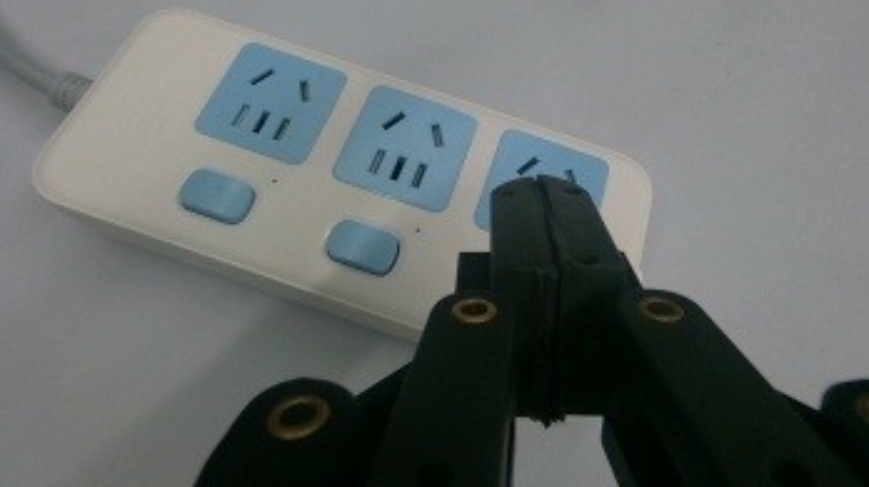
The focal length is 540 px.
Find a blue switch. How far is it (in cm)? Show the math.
Position in the image: (360, 245)
Edges: (328, 236), (394, 258)
Size in pixels = sqrt((394 - 328)**2 + (258 - 236)**2) = 70 px
True size ~ 1.9 cm
Depth = focal length * true size / size in pixels = 540 * 1.9 / 70 = 14.7 cm
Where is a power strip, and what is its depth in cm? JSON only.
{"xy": [290, 168], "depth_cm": 15.2}
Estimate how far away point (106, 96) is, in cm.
15.3
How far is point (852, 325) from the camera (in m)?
0.184
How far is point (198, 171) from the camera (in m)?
0.147
